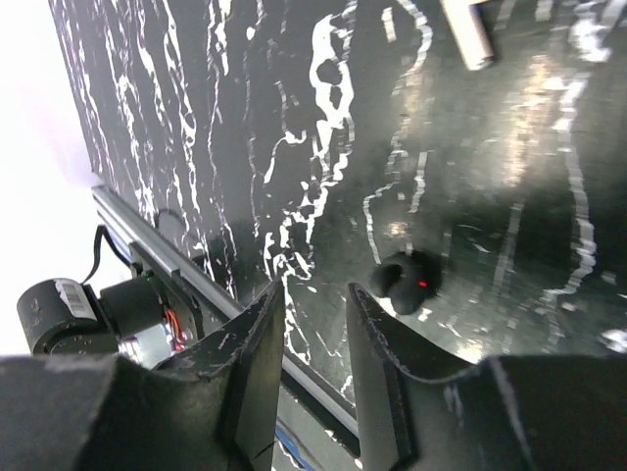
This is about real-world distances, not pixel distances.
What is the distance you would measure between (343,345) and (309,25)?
0.16 meters

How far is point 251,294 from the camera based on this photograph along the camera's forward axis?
29.2 cm

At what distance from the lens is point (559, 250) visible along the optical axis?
115 millimetres

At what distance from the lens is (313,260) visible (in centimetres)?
21.5

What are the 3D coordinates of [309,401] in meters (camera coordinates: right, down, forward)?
(-0.006, 0.116, 0.275)

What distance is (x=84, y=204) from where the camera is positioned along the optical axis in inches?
25.78

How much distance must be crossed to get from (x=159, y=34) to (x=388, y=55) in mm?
215

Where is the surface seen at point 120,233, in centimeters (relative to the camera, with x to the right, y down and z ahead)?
(-29.7, -1.0, 57.7)

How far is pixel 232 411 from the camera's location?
0.06m

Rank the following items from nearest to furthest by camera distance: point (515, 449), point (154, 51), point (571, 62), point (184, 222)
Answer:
point (515, 449)
point (571, 62)
point (154, 51)
point (184, 222)

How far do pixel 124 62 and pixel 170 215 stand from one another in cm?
14.6

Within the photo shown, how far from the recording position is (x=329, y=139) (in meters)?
0.18

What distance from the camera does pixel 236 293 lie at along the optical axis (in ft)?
1.03

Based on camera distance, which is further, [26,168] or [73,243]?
[73,243]

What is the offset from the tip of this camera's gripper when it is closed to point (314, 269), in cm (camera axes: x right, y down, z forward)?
(0.0, -0.3, 6.8)

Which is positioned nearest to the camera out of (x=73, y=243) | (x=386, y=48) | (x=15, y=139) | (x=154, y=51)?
(x=386, y=48)

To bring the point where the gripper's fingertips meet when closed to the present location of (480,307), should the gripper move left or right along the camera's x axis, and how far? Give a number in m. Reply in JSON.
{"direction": "right", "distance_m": 0.063}

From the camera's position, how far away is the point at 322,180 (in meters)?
0.19

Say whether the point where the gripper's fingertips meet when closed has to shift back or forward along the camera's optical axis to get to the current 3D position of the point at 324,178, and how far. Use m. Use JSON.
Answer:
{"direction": "forward", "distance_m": 0.038}

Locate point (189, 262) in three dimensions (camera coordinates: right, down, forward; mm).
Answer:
(-131, 23, 392)

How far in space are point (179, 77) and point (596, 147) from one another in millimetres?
261

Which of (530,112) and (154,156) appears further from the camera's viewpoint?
(154,156)

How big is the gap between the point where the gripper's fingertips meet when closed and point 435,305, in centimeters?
5.2

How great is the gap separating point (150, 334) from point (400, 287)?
481 millimetres

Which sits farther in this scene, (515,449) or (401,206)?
(401,206)

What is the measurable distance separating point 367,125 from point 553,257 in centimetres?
8.4

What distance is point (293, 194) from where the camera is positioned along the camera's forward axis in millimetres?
211
